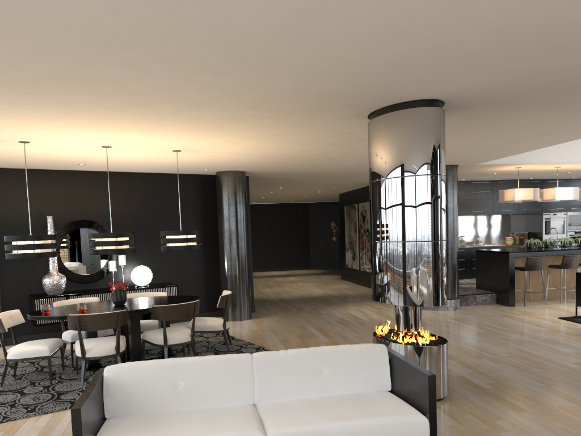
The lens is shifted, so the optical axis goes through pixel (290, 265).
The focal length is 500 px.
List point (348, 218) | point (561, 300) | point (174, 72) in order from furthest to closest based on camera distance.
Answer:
point (348, 218) → point (561, 300) → point (174, 72)

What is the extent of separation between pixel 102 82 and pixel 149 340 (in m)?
3.39

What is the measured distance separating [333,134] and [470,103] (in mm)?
1724

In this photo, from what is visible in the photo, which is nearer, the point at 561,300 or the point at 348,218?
the point at 561,300

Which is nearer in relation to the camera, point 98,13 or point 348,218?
point 98,13

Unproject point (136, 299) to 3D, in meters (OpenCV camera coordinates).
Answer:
(-2.09, 0.45, 6.78)

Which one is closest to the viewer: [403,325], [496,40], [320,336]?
[496,40]

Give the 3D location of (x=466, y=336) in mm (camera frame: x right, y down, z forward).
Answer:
(2543, 1026, 7253)

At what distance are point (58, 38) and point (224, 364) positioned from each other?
2.17m

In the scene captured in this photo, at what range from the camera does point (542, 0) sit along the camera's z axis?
8.26ft

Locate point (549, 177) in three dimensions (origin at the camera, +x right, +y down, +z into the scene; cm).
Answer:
(667, -227, 1290)

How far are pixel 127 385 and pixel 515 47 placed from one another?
328 centimetres

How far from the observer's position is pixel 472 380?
17.2 feet

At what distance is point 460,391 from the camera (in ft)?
16.1

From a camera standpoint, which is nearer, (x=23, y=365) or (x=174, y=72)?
(x=174, y=72)

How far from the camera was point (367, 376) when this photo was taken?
11.4ft

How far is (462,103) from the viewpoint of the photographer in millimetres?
4616

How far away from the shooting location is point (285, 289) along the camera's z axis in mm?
13937

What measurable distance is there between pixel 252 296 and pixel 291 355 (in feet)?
22.0

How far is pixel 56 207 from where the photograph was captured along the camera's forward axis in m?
8.08

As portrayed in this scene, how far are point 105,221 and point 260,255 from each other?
38.8ft

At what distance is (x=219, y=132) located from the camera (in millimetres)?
5553

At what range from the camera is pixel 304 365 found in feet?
11.2
